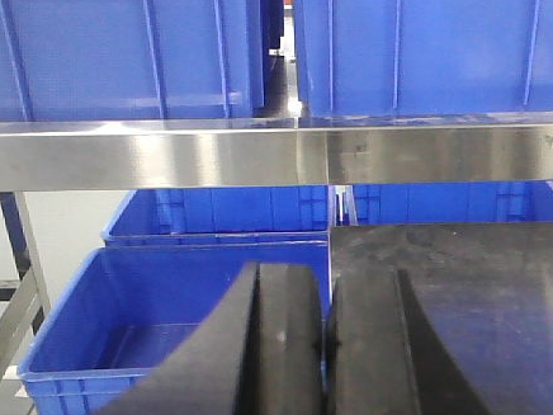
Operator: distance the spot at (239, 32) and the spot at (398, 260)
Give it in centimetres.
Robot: Around 26.6 cm.
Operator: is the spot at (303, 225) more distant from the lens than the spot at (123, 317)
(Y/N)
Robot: Y.
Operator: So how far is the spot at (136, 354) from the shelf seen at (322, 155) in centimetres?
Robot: Around 64.0 cm.
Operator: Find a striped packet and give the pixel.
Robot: Not in this picture.
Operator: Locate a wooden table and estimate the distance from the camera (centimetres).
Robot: Not in view.
